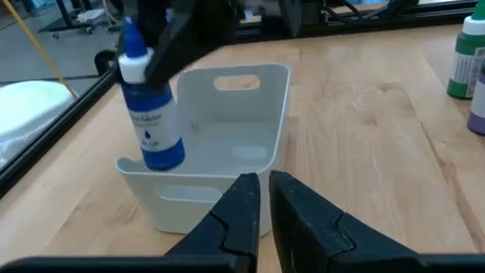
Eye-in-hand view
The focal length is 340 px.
In the camera's view, which way, right or left, should the blue-capped bottle at column 149, row 101 be pushed to move it toward the gripper?
=> right
If this photo were printed on thin paper and viewed from the printed side, on which side would the blue-capped bottle at column 149, row 101 be: left or right?
=> left
Would you disagree or agree that, from the camera's view, the green-tipped bottle at column 475, row 37 is not on the gripper's right?
=> disagree
Sorting objects by depth in ascending order, with depth measured from the camera, which comes last, the blue-capped bottle at column 149, row 101 or the green-tipped bottle at column 475, row 37?
=> the green-tipped bottle
